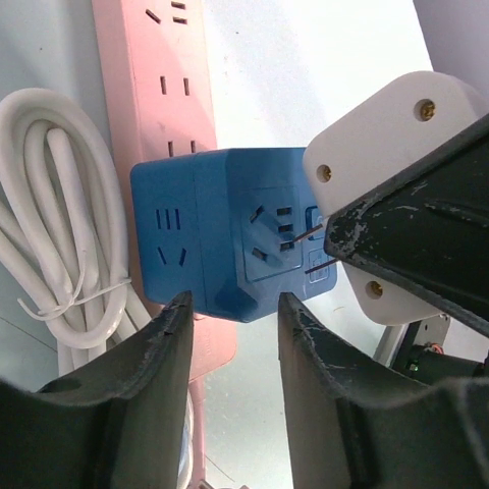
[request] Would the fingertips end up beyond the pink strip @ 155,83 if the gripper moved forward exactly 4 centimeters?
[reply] no
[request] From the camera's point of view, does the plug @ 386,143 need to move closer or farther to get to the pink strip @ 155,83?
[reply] farther
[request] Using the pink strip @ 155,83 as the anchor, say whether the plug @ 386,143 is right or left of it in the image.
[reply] right
